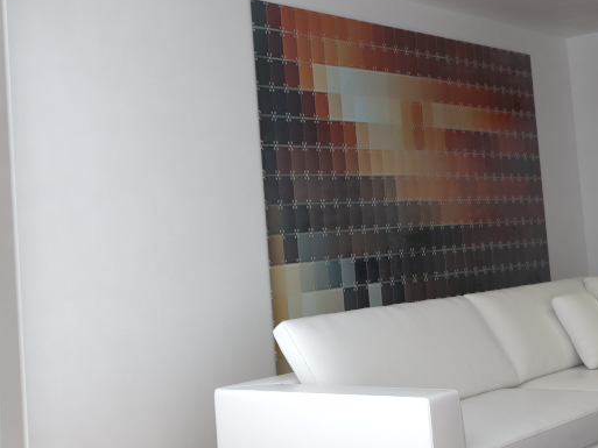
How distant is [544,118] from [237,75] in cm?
305

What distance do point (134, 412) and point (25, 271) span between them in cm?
77

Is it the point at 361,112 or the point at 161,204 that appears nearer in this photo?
the point at 161,204

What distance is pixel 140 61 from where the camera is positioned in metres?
4.38

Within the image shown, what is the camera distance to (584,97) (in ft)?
24.3

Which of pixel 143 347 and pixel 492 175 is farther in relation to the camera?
pixel 492 175

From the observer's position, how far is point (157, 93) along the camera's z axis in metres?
4.44

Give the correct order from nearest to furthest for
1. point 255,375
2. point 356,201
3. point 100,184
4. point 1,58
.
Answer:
1. point 1,58
2. point 100,184
3. point 255,375
4. point 356,201

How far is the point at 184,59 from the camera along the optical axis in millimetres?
4578

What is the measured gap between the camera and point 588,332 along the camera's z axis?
5.13m

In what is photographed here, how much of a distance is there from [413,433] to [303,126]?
86.0 inches

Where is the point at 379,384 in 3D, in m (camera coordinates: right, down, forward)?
(0.31, 0.62, 4.02)

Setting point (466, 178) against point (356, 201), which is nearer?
point (356, 201)

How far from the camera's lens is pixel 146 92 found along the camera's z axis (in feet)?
14.4

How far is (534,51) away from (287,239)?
2.98 m

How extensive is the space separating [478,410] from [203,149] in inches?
64.5

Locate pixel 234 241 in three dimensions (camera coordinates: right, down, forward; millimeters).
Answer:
(-293, 79, 4736)

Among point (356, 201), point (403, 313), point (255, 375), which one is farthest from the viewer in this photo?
point (356, 201)

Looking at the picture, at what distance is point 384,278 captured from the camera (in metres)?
5.56

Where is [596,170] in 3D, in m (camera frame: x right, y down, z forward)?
(2.12, -0.38, 7.38)

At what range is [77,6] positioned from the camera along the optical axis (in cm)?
415

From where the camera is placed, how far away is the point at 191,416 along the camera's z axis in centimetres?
446

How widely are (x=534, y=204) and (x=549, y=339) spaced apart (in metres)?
1.96
